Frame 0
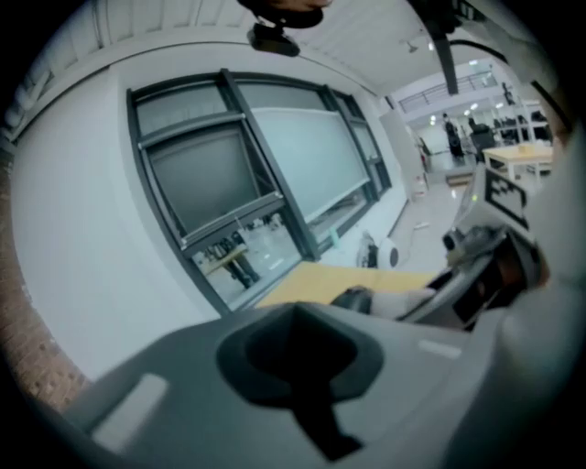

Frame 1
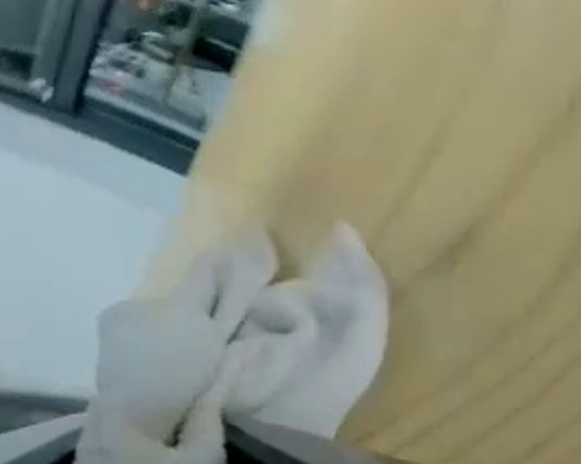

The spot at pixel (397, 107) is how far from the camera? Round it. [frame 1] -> I'd say 14 centimetres.
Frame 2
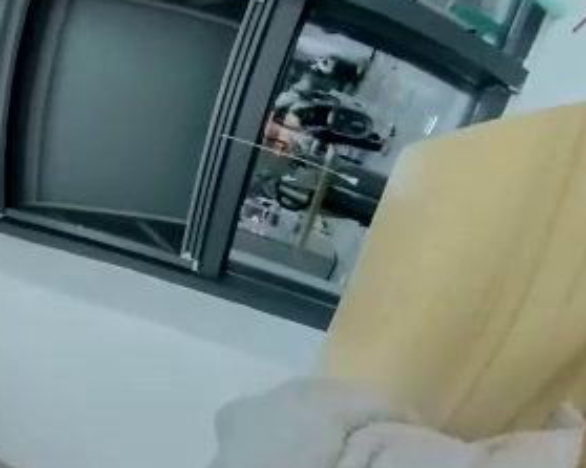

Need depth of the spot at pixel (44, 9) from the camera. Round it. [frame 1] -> Roughly 73 centimetres.
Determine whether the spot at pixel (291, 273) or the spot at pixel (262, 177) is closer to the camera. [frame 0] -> It's the spot at pixel (291, 273).
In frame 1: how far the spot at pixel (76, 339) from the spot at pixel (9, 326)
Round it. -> About 24 centimetres.
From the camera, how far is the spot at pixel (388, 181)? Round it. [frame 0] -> Close to 216 centimetres.
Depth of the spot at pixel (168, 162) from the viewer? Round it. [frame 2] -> 116 centimetres from the camera.
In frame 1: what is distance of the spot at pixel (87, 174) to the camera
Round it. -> That's 62 centimetres.
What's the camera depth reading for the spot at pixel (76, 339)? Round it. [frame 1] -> Estimated at 87 centimetres.
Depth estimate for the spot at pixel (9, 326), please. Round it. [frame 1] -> About 76 centimetres from the camera.
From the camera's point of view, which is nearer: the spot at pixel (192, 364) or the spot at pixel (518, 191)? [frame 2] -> Closer: the spot at pixel (518, 191)
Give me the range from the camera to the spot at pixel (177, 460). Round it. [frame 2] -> It's about 85 centimetres away.
